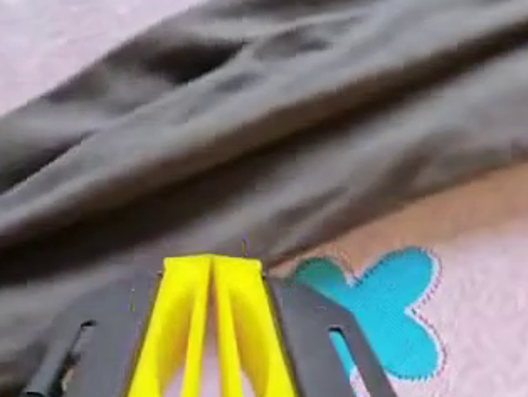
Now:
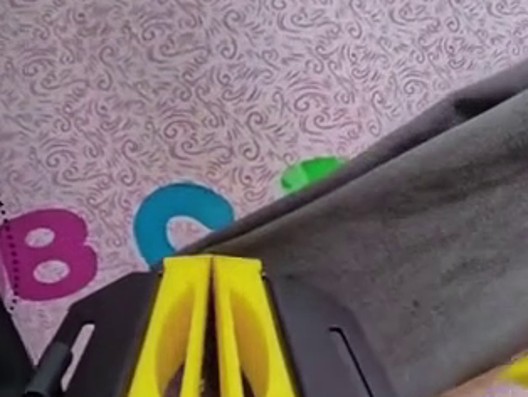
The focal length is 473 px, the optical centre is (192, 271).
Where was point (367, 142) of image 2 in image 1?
[1, 110]
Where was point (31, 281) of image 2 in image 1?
out of view
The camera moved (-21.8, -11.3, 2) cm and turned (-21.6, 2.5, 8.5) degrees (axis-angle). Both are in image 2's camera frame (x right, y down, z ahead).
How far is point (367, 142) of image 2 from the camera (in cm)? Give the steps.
Same point in image 1: (1, 110)
Lens distortion: too large to triangulate
Estimated depth: about 18.5 cm
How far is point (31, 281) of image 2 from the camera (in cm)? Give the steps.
Same point in image 1: out of view, so can't triangulate
Estimated depth: about 21.2 cm
